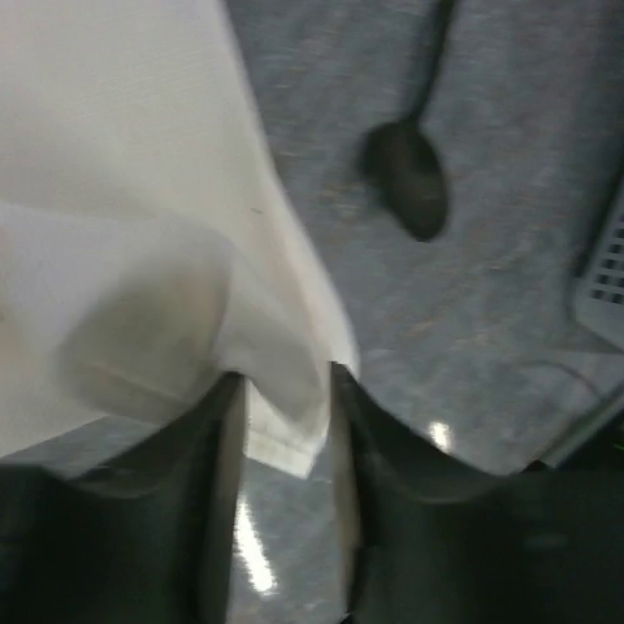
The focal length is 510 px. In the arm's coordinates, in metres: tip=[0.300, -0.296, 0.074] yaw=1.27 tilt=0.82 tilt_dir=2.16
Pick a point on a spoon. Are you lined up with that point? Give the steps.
Spoon: at (402, 161)
Where the gripper would land if lowered straight down: (222, 339)
Error right in the image ≈ 0.096 m
Error up in the image ≈ 0.061 m
Image right, in the arm's axes = (cos(yaw), sin(yaw)) = (cos(1.27), sin(1.27)) = (0.296, 0.955)
Image up, in the arm's axes = (-sin(yaw), cos(yaw)) = (-0.955, 0.296)
Move = error right × image right + error up × image up = 0.096 × (0.296, 0.955) + 0.061 × (-0.955, 0.296) = (-0.030, 0.110) m
New position = tip + move = (0.300, -0.296) + (-0.030, 0.110) = (0.270, -0.186) m
Distance to move = √((-0.030)² + 0.110²) = 0.114 m
Lined up (within 0.02 m)? 0.114 ≥ 0.02, so no
